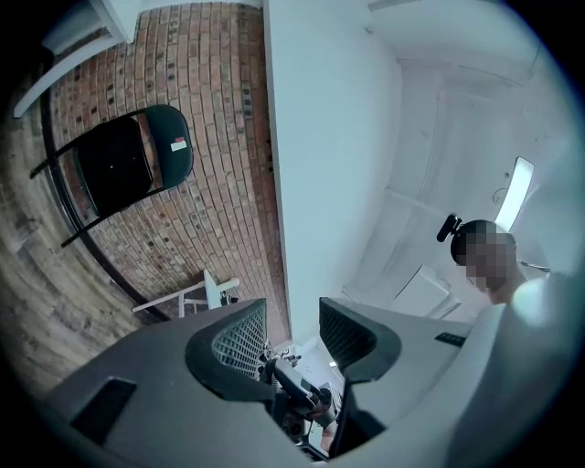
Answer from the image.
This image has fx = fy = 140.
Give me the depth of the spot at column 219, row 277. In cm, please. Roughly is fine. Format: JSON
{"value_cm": 108}

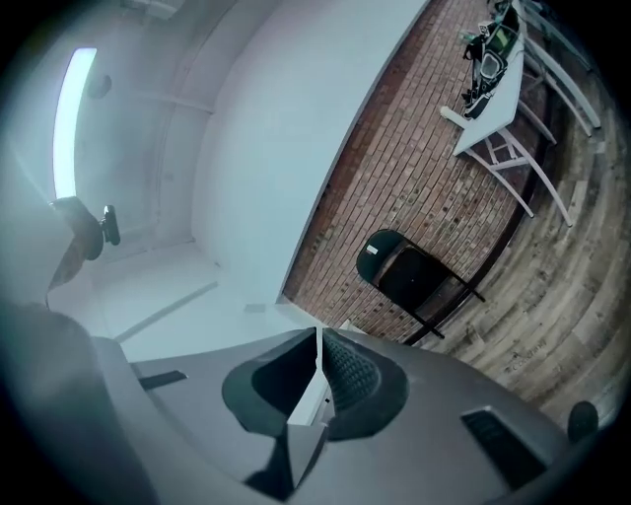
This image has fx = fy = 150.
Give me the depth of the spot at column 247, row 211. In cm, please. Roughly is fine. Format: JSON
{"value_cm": 125}

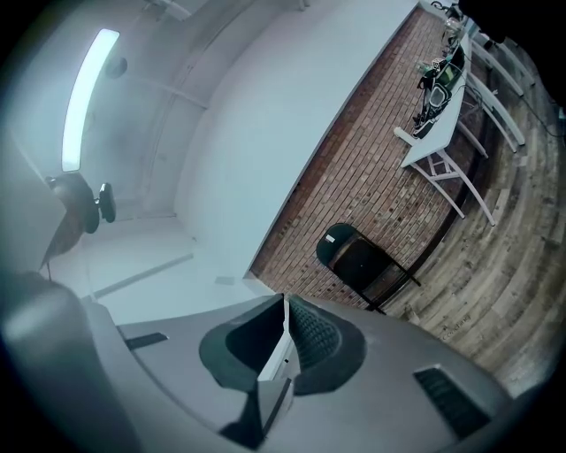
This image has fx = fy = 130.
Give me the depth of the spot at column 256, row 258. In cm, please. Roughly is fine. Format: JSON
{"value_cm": 154}

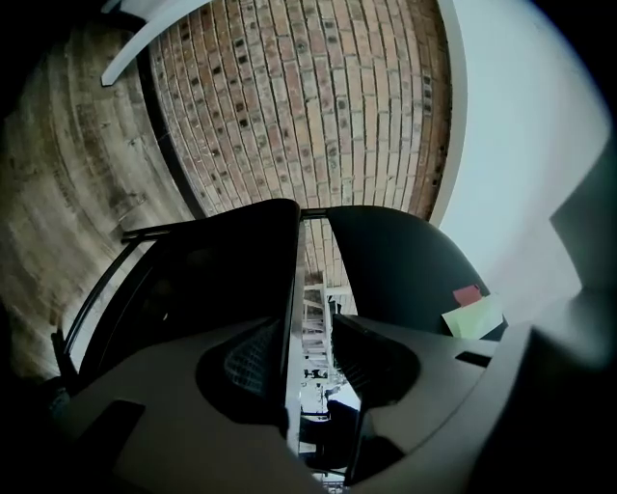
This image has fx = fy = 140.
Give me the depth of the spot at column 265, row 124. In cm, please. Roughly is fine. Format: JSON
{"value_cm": 48}

